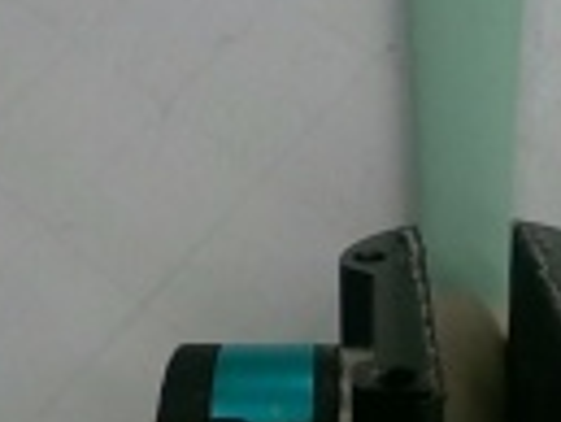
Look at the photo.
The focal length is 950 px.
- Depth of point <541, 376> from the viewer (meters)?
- 0.084 m
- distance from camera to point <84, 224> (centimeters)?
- 13.1 cm
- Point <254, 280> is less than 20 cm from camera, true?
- yep
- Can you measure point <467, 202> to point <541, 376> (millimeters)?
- 31 mm
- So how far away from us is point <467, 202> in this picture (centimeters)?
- 11.1 cm
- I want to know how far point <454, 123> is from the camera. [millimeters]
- 126 mm
